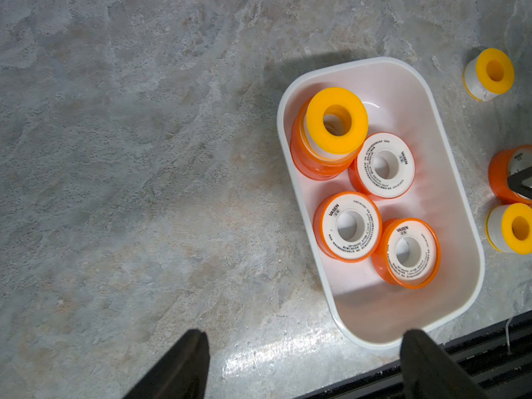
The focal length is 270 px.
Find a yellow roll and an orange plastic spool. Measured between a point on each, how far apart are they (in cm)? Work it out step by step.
Yellow roll: at (513, 227), depth: about 33.3 cm
Orange plastic spool: at (408, 251), depth: about 31.3 cm
Difference across the image: about 14.2 cm
Depth difference = 33.3 - 31.3 = 2.0 cm
Total distance = sqrt(difference across the image^2 + depth difference^2) = sqrt(14.2^2 + 2.0^2) = 14.3 cm
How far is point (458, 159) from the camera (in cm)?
34.0
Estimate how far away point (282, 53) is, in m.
0.313
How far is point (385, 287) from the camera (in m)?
0.299
